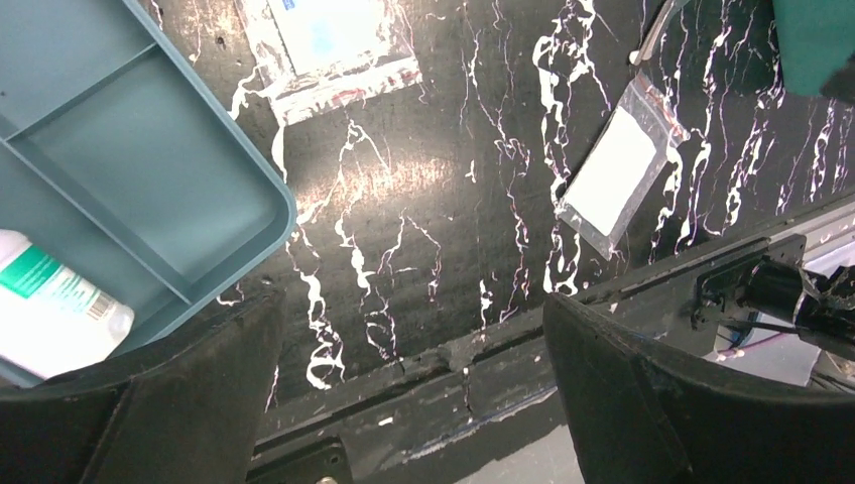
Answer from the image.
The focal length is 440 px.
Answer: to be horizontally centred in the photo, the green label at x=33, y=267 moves right.
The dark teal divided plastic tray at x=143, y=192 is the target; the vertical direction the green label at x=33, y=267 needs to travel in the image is up.
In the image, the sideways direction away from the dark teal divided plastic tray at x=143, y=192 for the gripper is right.
